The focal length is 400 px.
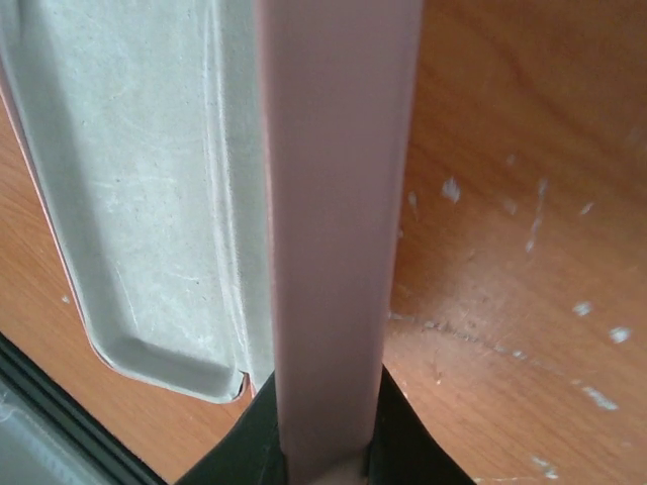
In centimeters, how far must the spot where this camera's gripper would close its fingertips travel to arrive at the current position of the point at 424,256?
5.6

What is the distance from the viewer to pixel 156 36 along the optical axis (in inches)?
4.38

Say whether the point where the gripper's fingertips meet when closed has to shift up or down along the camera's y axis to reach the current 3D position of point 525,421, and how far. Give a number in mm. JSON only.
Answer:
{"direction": "down", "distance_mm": 32}

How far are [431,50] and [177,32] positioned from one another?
0.231 ft

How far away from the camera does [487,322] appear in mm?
131

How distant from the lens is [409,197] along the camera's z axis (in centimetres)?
12.7

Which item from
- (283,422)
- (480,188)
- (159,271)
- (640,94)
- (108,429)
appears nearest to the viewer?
(283,422)

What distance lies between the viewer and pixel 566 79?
9.8 centimetres

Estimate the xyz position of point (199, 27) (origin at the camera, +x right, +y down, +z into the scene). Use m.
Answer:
(-0.033, -0.057, 0.105)

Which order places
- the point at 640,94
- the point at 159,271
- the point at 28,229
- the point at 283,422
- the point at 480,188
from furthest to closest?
the point at 28,229, the point at 159,271, the point at 480,188, the point at 640,94, the point at 283,422

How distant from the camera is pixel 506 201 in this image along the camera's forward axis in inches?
4.52

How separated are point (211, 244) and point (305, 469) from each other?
0.083 m

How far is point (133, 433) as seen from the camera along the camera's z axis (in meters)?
0.276

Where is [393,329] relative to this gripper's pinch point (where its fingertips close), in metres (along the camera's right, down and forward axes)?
(0.025, 0.001, 0.053)

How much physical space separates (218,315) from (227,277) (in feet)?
0.060

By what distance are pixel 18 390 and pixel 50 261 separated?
0.575 ft

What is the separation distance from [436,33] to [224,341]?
121 mm

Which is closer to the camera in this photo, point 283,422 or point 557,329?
point 283,422

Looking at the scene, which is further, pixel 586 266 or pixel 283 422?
pixel 586 266

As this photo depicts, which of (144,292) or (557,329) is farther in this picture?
(144,292)

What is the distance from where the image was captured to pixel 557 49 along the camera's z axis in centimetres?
9.7

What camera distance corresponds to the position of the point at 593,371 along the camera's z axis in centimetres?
12.2

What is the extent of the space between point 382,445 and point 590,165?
0.298ft

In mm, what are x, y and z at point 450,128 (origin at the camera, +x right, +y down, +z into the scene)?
(37, -32, 114)

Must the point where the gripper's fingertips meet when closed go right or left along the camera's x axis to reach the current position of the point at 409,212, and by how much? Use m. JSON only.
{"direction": "right", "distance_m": 0.027}

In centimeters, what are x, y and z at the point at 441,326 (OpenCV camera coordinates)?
(4.2, 3.0, 13.9)

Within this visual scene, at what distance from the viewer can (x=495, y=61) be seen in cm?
10.3
